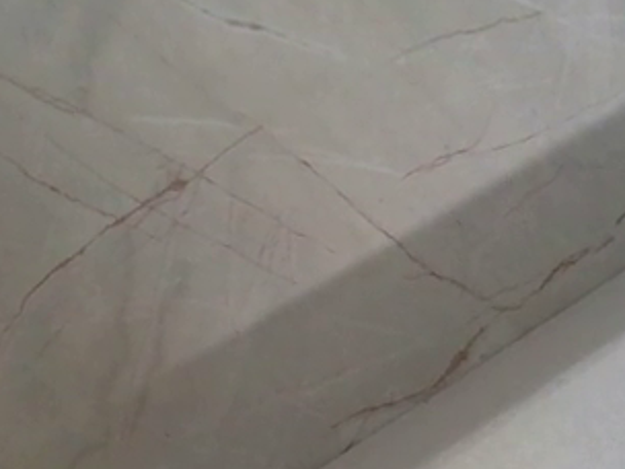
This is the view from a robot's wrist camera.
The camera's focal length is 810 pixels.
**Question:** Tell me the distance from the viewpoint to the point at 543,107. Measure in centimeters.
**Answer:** 13.4 cm

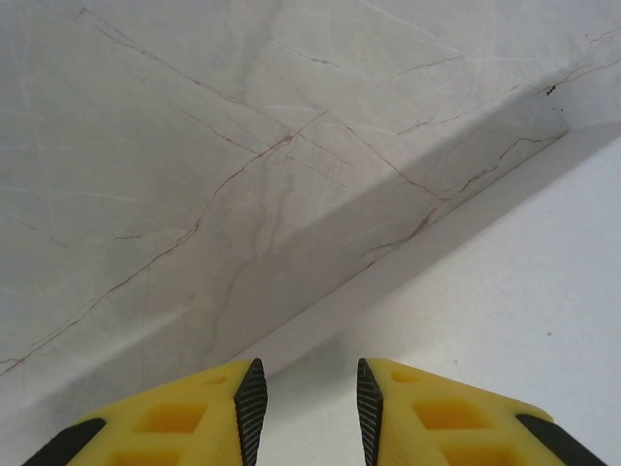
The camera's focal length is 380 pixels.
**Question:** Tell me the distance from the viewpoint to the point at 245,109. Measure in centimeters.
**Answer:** 10.5 cm

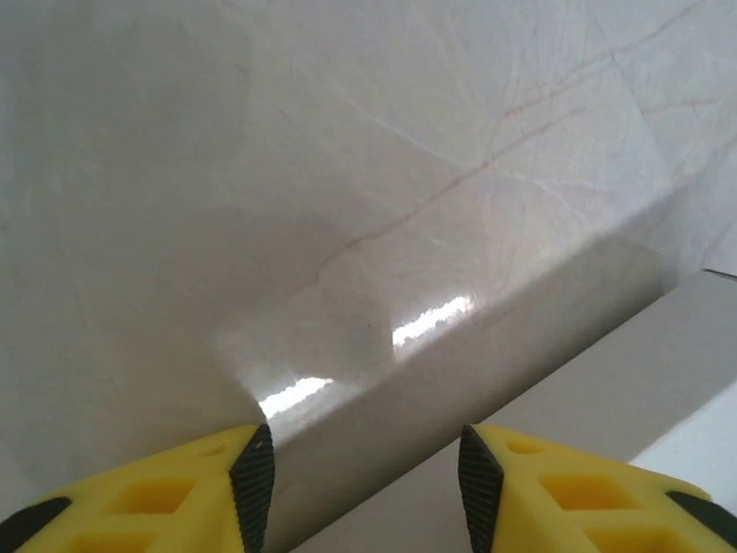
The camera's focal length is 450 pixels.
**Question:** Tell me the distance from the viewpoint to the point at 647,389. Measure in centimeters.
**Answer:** 10.6 cm

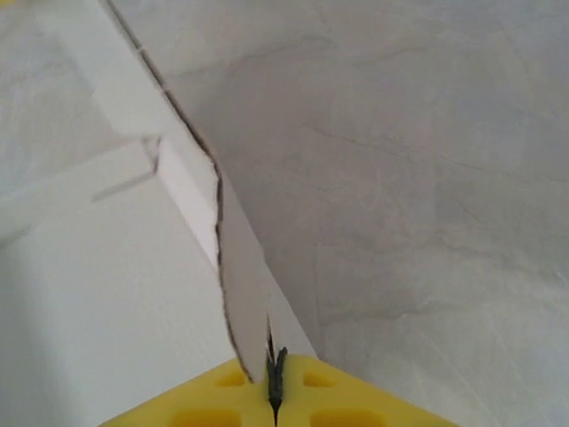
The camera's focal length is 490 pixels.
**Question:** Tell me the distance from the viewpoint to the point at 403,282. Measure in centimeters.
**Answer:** 23.6 cm

